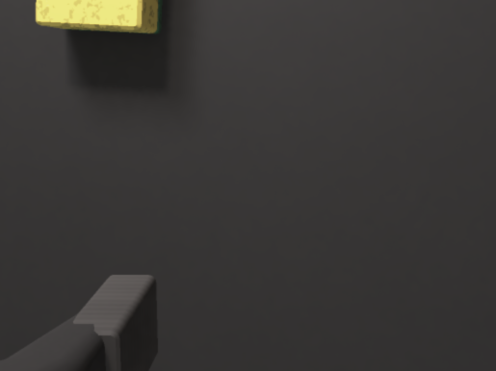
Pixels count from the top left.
How far does the hand have to reach forward to get level with the spot at pixel (477, 114)? No need to be exact.
9 in.
For alignment with the spot at pixel (477, 114), how should the TCP move sideways and vertically in the tool frame? No need to be exact.
3 in right, 0 in up.
